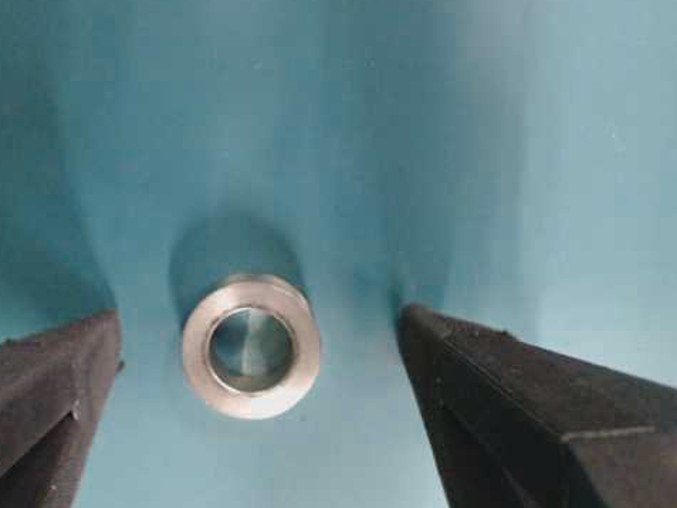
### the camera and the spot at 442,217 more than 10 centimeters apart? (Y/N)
Y

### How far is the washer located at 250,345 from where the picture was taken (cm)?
15.2 centimeters

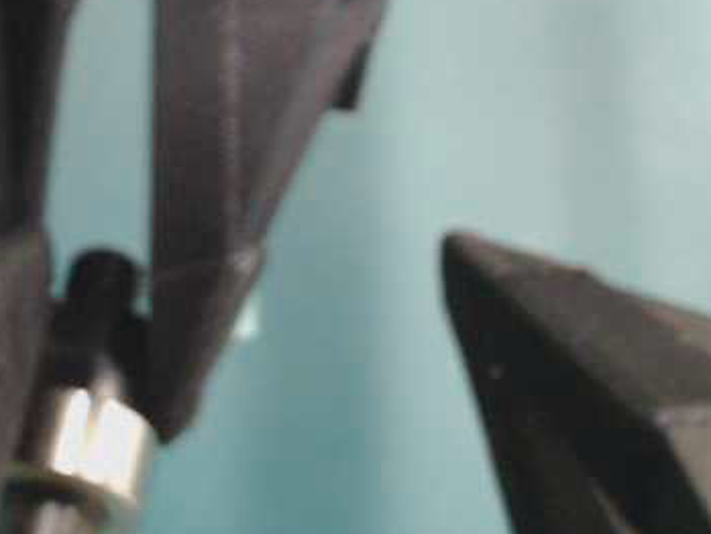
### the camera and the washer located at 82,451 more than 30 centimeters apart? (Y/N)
N

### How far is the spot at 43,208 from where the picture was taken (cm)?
13.4 centimeters

